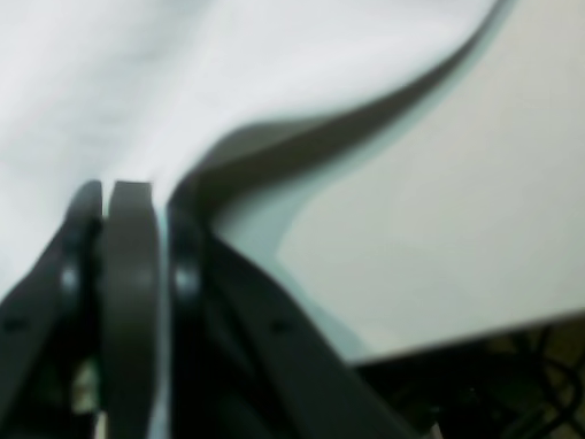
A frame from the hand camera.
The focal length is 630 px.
<question>Is the T-shirt at pixel (7,38) less than 78 millimetres out from the lens? Answer in JSON.</question>
<answer>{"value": false}</answer>
<question>What's the depth to point (315,106) (millimeters)? Answer in JSON.</question>
<answer>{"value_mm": 105}</answer>
<question>Less than 150 millimetres between the lens and point (194,248)? Answer in JSON.</question>
<answer>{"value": true}</answer>
<question>Checking: how far is point (226,184) from my camera right now (millimeters)? Answer in JSON.</question>
<answer>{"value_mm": 114}</answer>
